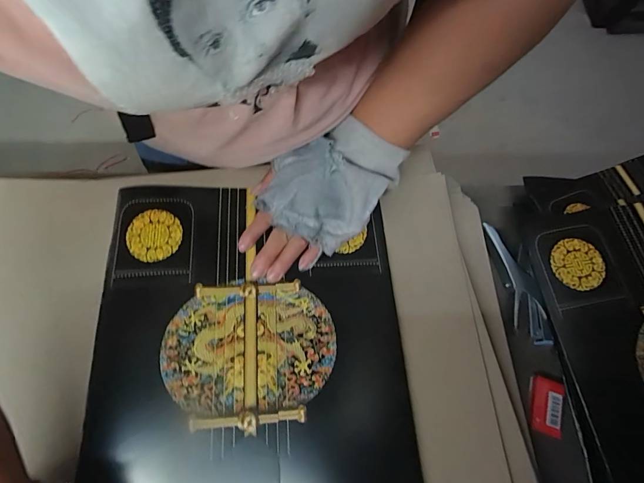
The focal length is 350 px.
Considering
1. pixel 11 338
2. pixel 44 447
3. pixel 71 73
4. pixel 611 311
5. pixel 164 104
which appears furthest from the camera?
pixel 611 311

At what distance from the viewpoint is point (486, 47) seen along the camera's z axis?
25.5 cm

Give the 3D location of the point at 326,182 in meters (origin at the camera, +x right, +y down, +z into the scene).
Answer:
(0.005, -0.057, 0.336)

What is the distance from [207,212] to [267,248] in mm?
81

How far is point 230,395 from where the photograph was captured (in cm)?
31.0

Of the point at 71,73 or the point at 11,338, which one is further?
the point at 11,338

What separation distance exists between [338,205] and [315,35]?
18.4 cm

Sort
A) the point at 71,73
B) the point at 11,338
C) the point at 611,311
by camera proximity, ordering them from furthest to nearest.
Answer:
the point at 611,311
the point at 11,338
the point at 71,73

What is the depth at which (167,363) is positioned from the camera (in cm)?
31.4

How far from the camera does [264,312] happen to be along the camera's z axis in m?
0.34

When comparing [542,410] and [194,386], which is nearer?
[194,386]

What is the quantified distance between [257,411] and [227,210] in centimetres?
20.0

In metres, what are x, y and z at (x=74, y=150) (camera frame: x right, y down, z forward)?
(-0.977, -0.361, 1.380)

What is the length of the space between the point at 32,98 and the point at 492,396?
67.73 inches

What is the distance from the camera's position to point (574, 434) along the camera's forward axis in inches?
13.57

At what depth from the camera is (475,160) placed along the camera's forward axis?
1.65 meters

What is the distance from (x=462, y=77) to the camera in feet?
0.90

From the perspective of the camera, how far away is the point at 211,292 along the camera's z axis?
0.34 m

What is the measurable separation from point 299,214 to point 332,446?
0.36m

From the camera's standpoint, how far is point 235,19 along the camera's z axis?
15.3 cm

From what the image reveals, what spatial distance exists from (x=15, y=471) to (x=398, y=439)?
0.40m

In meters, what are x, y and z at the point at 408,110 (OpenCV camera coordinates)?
(0.075, -0.114, 0.303)

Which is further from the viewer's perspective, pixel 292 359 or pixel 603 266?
pixel 603 266
